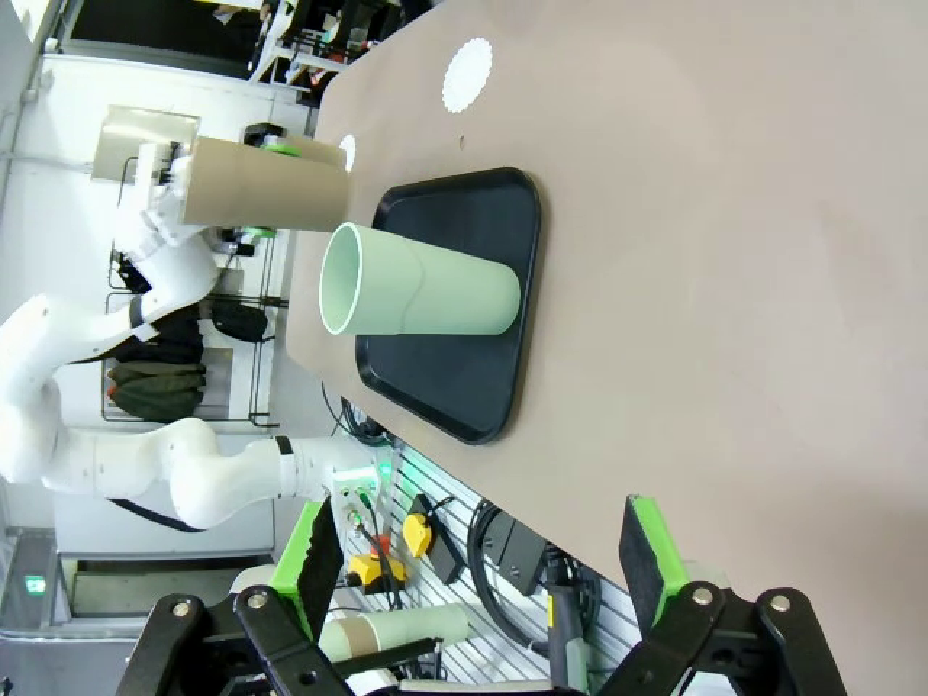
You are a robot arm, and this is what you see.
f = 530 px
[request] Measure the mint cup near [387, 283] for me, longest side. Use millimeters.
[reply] I'd put the mint cup near [387, 283] at 170 mm.
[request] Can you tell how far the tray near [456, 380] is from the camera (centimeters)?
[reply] Somewhere near 54.5 cm.
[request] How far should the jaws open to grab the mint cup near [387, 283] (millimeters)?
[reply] roughly 72 mm
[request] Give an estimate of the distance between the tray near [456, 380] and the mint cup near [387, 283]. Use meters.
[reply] Just about 0.190 m.
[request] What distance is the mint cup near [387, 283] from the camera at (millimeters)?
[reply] The depth is 377 mm.
